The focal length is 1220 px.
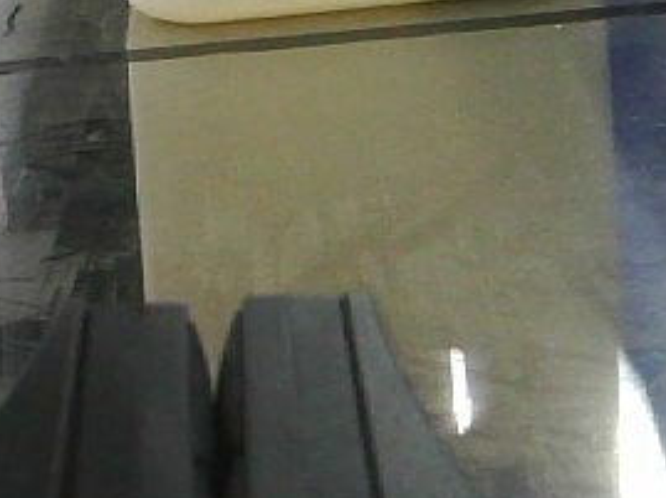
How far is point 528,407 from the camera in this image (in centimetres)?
28.3

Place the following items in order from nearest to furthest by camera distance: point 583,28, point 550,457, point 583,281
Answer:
point 550,457 → point 583,281 → point 583,28

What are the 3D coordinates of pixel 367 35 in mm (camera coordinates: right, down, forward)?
(15, -89, 510)

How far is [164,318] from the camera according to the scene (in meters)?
0.113

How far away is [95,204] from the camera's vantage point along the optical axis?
0.386 m

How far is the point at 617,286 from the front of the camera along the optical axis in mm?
325

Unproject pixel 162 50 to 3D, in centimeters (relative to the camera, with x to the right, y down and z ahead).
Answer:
(-7.2, -8.4, 51.3)

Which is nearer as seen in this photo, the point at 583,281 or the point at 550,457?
the point at 550,457

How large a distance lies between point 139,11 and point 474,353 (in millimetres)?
319

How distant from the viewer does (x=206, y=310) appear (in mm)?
325

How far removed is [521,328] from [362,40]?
0.733 feet

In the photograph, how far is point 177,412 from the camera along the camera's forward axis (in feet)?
0.330

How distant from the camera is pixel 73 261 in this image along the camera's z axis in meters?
0.353

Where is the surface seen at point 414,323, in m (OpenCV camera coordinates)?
(0.020, 0.018, 0.315)

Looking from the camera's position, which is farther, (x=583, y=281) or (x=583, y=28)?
(x=583, y=28)

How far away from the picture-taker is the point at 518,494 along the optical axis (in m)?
0.259

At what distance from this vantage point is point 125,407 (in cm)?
10.1

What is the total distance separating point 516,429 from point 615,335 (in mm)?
44

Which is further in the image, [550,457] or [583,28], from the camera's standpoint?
[583,28]

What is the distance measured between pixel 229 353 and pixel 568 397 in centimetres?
18.5

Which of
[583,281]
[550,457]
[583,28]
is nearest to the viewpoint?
[550,457]
